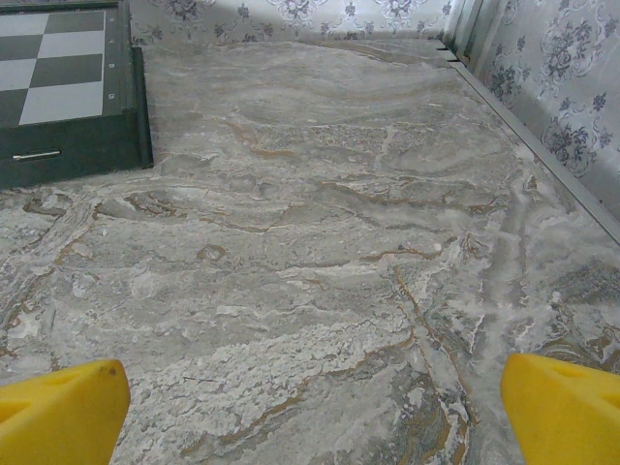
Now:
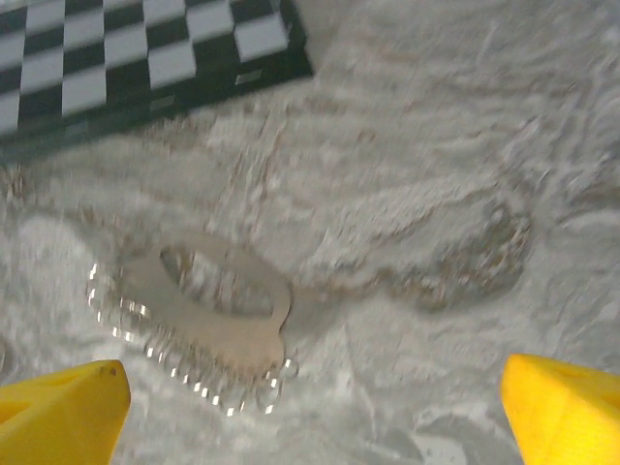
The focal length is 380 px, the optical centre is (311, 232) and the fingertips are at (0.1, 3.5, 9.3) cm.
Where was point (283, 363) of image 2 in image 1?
out of view
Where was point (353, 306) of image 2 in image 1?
out of view
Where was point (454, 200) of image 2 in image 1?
[344, 365]
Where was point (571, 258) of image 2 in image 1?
out of view
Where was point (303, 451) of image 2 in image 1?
out of view
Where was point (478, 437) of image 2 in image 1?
out of view
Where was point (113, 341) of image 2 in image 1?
out of view
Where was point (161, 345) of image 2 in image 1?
out of view
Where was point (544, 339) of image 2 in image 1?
out of view
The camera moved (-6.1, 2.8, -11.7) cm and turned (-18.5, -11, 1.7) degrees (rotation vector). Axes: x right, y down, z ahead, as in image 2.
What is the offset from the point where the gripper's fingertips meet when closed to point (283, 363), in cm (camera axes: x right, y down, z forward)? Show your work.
Match in image 1: out of view, so can't triangulate
Depth by eye ≈ 25.4 cm
Right of the camera = (x - centre x) · depth / focal length = (283 - 311) · 25.4 / 380 = -1.9 cm
Down from the camera = (y - centre y) · depth / focal length = (363 - 232) · 25.4 / 380 = 8.8 cm
Offset = (right, down, depth) - fingertips = (-1.9, 8.8, 25.4) - (0.1, 3.5, 9.3) = (-2.0, 5.3, 16.1) cm
Between the fingers? no
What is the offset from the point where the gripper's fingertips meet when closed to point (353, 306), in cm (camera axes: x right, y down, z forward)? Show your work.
Match in image 1: out of view, so can't triangulate
Depth by eye ≈ 26.3 cm
Right of the camera = (x - centre x) · depth / focal length = (353 - 311) · 26.3 / 380 = 2.9 cm
Down from the camera = (y - centre y) · depth / focal length = (306 - 232) · 26.3 / 380 = 5.1 cm
Offset = (right, down, depth) - fingertips = (2.9, 5.1, 26.3) - (0.1, 3.5, 9.3) = (2.8, 1.6, 17.0) cm
Between the fingers? no
